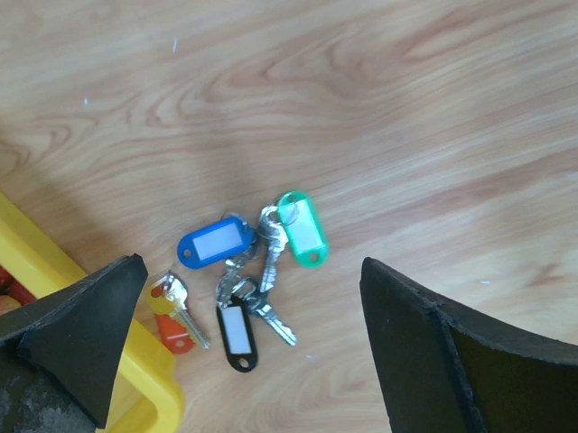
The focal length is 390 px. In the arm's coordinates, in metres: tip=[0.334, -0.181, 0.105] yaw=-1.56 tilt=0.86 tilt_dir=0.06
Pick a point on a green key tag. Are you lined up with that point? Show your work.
Green key tag: pixel (299, 218)
Spot straight below the gripper: (256, 244)
Offset right in the image ≈ 0.025 m
Offset up in the image ≈ 0.017 m
Image right, in the arm's axes = (cos(yaw), sin(yaw)) = (cos(-1.56), sin(-1.56)) = (0.011, -1.000)
Image up, in the arm's axes = (-sin(yaw), cos(yaw)) = (1.000, 0.011)
Move = offset right * image right + offset up * image up = 0.025 * (0.011, -1.000) + 0.017 * (1.000, 0.011) = (0.017, -0.025) m
New position = tip + move = (0.334, -0.181) + (0.017, -0.025) = (0.351, -0.206) m
Distance to move = sqrt(0.017^2 + (-0.025)^2) = 0.030 m
Lined up (within 0.02 m)? 0.030 >= 0.02, so no
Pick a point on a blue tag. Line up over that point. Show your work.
Blue tag: pixel (219, 241)
Spot straight below the gripper: (256, 244)
Offset right in the image ≈ -0.022 m
Offset up in the image ≈ 0.002 m
Image right, in the arm's axes = (cos(yaw), sin(yaw)) = (cos(-1.56), sin(-1.56)) = (0.011, -1.000)
Image up, in the arm's axes = (-sin(yaw), cos(yaw)) = (1.000, 0.011)
Move = offset right * image right + offset up * image up = -0.022 * (0.011, -1.000) + 0.002 * (1.000, 0.011) = (0.002, 0.022) m
New position = tip + move = (0.334, -0.181) + (0.002, 0.022) = (0.336, -0.159) m
Distance to move = sqrt(0.002^2 + 0.022^2) = 0.022 m
Already lined up (within 0.02 m)? 0.022 >= 0.02, so no
